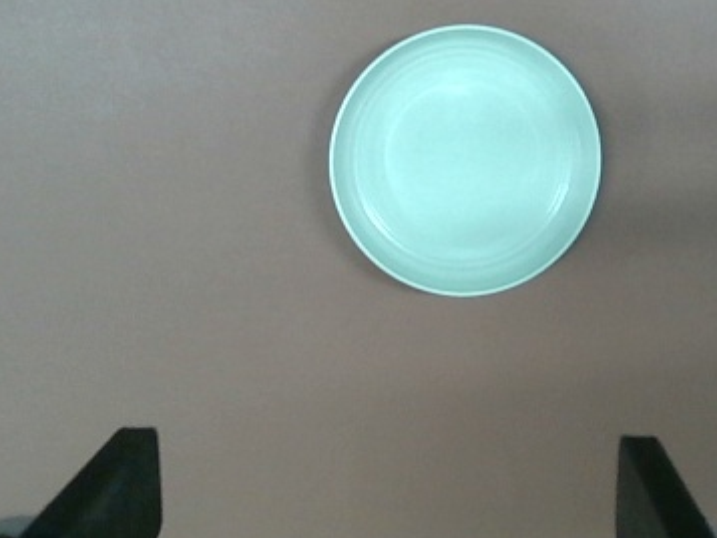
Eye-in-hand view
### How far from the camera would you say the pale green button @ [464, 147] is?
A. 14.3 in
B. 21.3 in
B. 21.3 in

